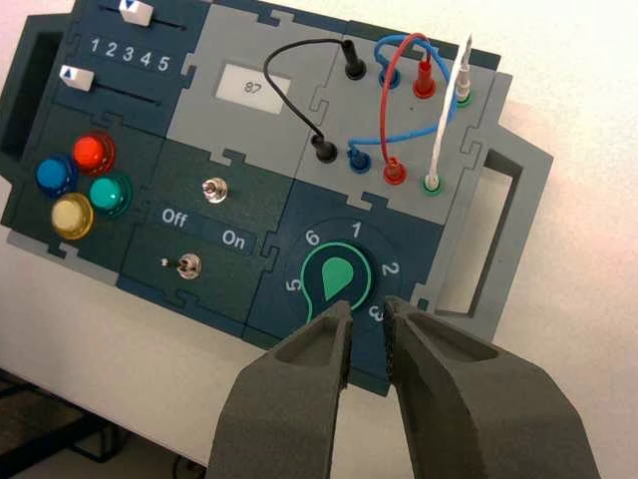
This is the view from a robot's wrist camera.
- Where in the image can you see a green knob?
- column 333, row 280
